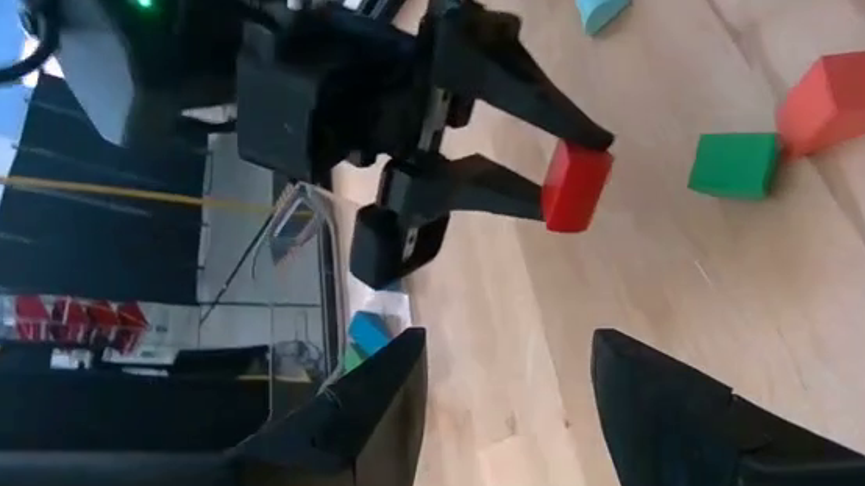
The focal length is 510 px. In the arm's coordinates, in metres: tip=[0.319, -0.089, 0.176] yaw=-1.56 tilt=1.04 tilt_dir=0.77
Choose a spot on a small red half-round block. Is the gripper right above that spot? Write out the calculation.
Small red half-round block: at (581, 166)
Going straight down, the gripper lands at: (808, 399)
Offset right in the image ≈ -0.024 m
Offset up in the image ≈ 0.082 m
Image right, in the arm's axes = (cos(yaw), sin(yaw)) = (cos(-1.56), sin(-1.56)) = (0.011, -1.000)
Image up, in the arm's axes = (-sin(yaw), cos(yaw)) = (1.000, 0.011)
Move = offset right × image right + offset up × image up = -0.024 × (0.011, -1.000) + 0.082 × (1.000, 0.011) = (0.082, 0.025) m
New position = tip + move = (0.319, -0.089) + (0.082, 0.025) = (0.401, -0.064) m
Length of the move = √(0.082² + 0.025²) = 0.086 m
Lined up (within 0.02 m)? 0.086 ≥ 0.02, so no
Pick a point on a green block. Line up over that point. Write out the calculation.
Green block: at (734, 169)
Going straight down, the gripper lands at: (808, 399)
Offset right in the image ≈ -0.003 m
Offset up in the image ≈ 0.108 m
Image right, in the arm's axes = (cos(yaw), sin(yaw)) = (cos(-1.56), sin(-1.56)) = (0.011, -1.000)
Image up, in the arm's axes = (-sin(yaw), cos(yaw)) = (1.000, 0.011)
Move = offset right × image right + offset up × image up = -0.003 × (0.011, -1.000) + 0.108 × (1.000, 0.011) = (0.108, 0.004) m
New position = tip + move = (0.319, -0.089) + (0.108, 0.004) = (0.427, -0.085) m
Length of the move = √(0.108² + 0.004²) = 0.108 m
Lined up to begin with (within 0.02 m)? 0.108 ≥ 0.02, so no
